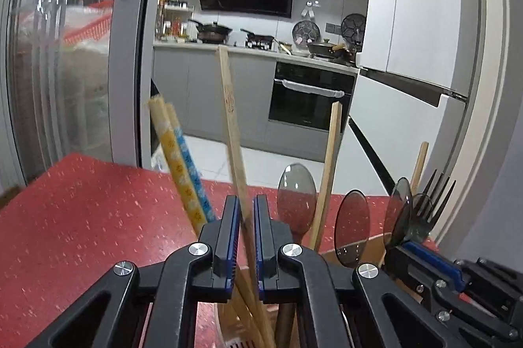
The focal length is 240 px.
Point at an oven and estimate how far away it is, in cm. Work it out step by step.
Pixel: (306, 93)
Endpoints: (305, 127), (316, 67)
Apparent size = √((316 − 305)² + (127 − 67)²) = 61 px
Actual size ≈ 45.4 cm
Depth = focal length × actual size ÷ apparent size = 240 × 45.4 ÷ 61 = 178.6 cm
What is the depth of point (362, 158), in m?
0.901
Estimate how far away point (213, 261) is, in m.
0.074
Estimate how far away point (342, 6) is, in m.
1.855
